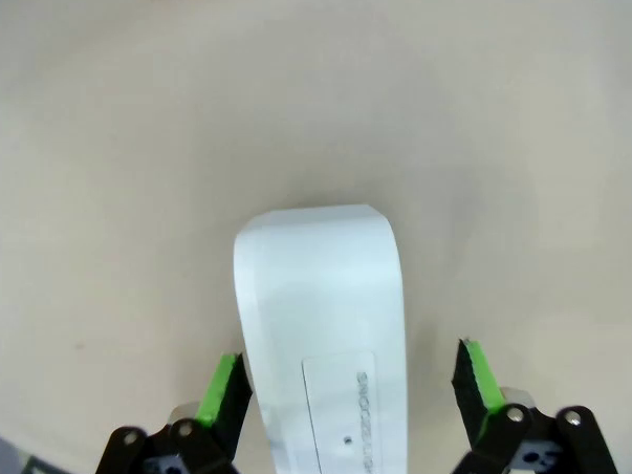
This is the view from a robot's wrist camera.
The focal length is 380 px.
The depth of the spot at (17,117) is 16 centimetres.
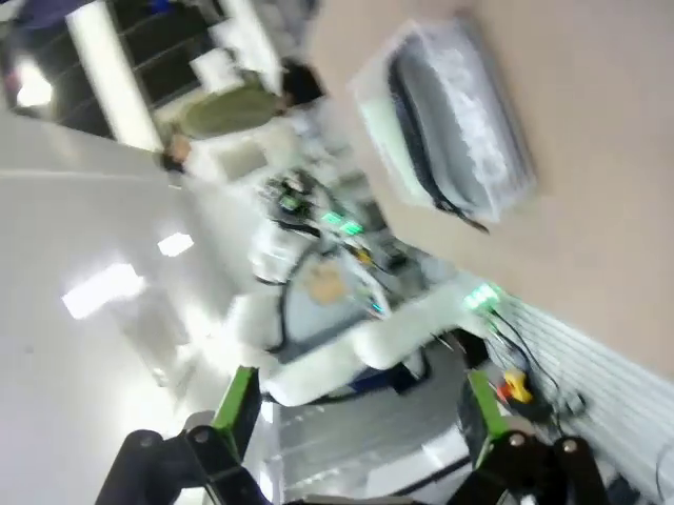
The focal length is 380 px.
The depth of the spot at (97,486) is 140 centimetres.
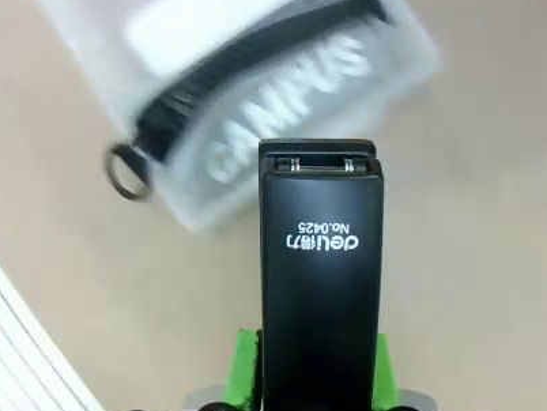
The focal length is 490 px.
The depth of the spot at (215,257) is 40 centimetres.
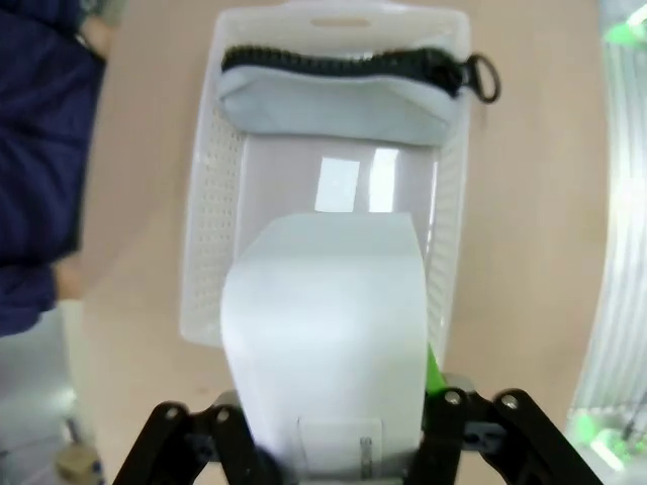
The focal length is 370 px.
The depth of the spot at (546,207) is 31 centimetres.
